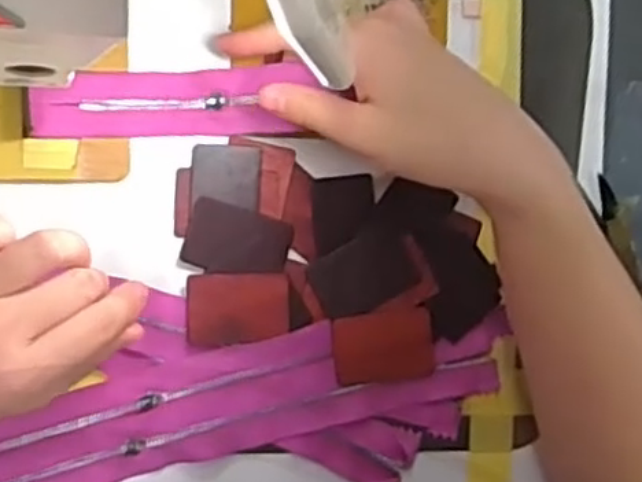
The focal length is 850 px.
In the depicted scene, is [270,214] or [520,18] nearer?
[270,214]

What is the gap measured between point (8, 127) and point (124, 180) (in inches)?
2.39

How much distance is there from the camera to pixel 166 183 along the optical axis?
0.420 meters

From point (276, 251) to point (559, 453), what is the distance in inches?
6.83

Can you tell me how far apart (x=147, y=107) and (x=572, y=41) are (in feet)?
0.775

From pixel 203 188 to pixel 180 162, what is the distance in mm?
17

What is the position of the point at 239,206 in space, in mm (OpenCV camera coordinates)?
(-41, -17, 428)

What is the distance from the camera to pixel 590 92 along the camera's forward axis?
492 mm

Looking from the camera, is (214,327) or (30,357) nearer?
(30,357)

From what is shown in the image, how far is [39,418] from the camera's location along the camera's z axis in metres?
0.400

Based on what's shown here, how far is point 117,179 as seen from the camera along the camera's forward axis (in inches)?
16.27

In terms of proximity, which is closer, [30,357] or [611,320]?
[30,357]

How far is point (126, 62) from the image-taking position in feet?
1.367

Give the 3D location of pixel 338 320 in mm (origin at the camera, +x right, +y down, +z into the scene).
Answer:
(8, 41, 439)

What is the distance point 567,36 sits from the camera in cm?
48.9

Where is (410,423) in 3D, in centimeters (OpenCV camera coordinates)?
(4.6, 9.5, 44.9)

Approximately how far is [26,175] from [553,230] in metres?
0.241

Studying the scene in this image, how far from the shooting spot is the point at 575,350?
39.8 centimetres

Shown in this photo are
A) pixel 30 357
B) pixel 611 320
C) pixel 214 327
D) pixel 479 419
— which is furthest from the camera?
pixel 479 419

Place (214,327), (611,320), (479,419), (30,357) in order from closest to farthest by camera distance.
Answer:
(30,357) → (611,320) → (214,327) → (479,419)

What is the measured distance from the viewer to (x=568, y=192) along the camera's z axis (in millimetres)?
380

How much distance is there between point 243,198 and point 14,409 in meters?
0.167

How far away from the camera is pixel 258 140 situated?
438mm
